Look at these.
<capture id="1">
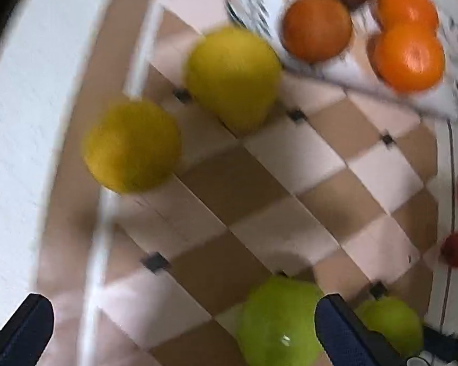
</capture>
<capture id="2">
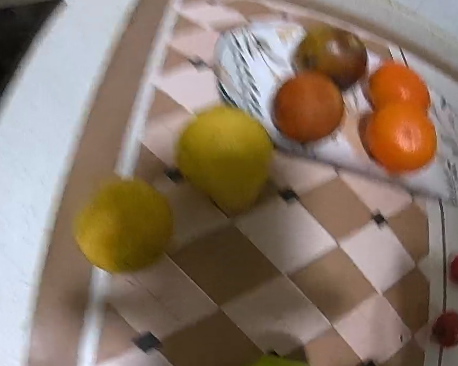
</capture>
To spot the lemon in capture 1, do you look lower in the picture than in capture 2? no
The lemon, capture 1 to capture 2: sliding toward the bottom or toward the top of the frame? toward the bottom
